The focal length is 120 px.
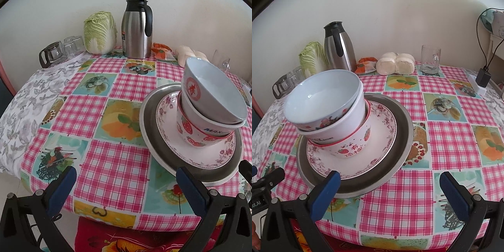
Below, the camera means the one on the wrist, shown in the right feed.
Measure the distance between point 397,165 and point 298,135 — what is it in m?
0.321

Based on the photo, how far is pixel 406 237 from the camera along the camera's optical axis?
0.122m

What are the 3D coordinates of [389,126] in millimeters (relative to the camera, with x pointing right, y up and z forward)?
(21, 0, 220)

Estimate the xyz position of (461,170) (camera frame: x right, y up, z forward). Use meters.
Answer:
(0.164, -0.086, 0.181)

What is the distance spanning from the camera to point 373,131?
23.9 centimetres

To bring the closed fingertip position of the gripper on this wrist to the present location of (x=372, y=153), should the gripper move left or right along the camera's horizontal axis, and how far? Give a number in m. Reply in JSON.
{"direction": "left", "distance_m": 0.022}

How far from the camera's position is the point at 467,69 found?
459 mm

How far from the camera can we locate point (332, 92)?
6.88 inches

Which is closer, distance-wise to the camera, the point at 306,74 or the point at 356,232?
the point at 356,232

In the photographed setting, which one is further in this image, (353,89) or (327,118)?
(353,89)

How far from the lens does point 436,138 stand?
24.0 cm

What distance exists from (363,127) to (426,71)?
0.427m

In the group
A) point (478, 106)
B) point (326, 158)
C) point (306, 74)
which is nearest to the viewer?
point (326, 158)

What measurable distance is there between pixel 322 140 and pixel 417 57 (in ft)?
2.052

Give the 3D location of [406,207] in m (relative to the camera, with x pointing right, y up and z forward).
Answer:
(0.046, -0.134, 0.160)

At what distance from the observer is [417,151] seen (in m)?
0.225

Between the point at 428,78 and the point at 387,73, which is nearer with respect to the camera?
the point at 428,78

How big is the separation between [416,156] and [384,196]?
0.098 metres

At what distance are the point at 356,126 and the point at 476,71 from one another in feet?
2.563

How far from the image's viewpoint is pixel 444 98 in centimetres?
32.0

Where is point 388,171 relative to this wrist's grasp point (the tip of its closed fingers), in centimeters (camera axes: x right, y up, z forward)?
(0.0, -1.0, 2.2)

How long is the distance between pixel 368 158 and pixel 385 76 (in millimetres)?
349

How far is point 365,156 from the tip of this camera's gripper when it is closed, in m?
0.079

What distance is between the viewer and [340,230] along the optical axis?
14.1 centimetres

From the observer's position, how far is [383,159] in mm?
162

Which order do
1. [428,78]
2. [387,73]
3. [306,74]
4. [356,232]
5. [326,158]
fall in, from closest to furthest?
[356,232] < [326,158] < [428,78] < [387,73] < [306,74]

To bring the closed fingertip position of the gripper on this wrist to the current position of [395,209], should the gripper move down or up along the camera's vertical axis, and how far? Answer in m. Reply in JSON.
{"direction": "down", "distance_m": 0.090}
